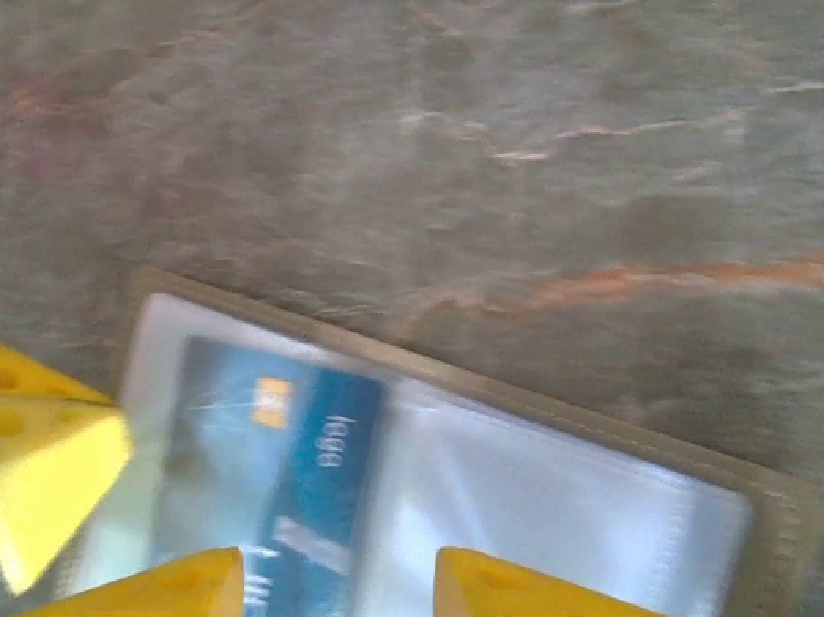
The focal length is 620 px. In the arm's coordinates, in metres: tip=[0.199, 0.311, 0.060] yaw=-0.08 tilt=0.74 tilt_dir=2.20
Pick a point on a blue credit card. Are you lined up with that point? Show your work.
Blue credit card: pixel (271, 438)
Where the gripper would land if lowered vertically: (436, 531)
Error right in the image: about -0.041 m
Error up in the image: about 0.018 m
Image right, in the arm's axes = (cos(yaw), sin(yaw)) = (cos(-0.08), sin(-0.08)) = (0.997, -0.080)
Image up, in the arm's axes = (-sin(yaw), cos(yaw)) = (0.080, 0.997)
Move = error right * image right + error up * image up = -0.041 * (0.997, -0.080) + 0.018 * (0.080, 0.997) = (-0.039, 0.021) m
New position = tip + move = (0.199, 0.311) + (-0.039, 0.021) = (0.160, 0.332) m
Length of the move = sqrt((-0.039)^2 + 0.021^2) = 0.044 m
Lined up (within 0.02 m)? 0.044 >= 0.02, so no
